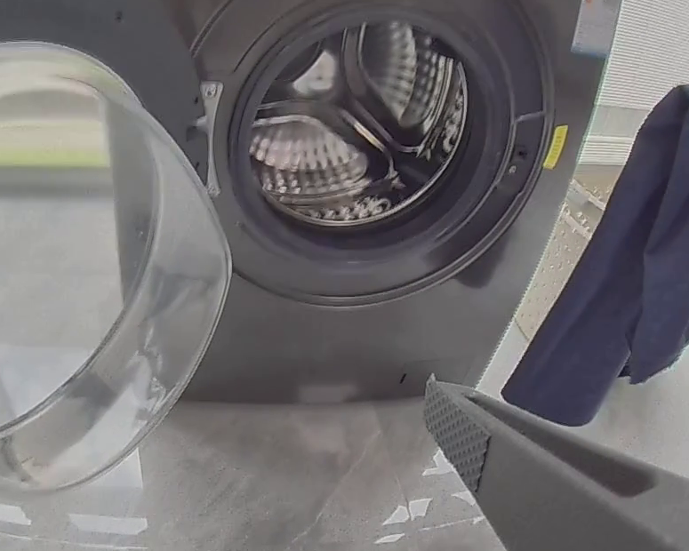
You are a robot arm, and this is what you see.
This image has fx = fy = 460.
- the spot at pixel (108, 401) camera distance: 32.2 centimetres
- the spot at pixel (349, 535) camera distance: 64.3 centimetres
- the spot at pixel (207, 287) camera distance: 35.2 centimetres
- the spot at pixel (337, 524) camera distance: 65.2 centimetres
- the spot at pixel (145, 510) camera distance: 58.8 centimetres
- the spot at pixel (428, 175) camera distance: 68.2 centimetres
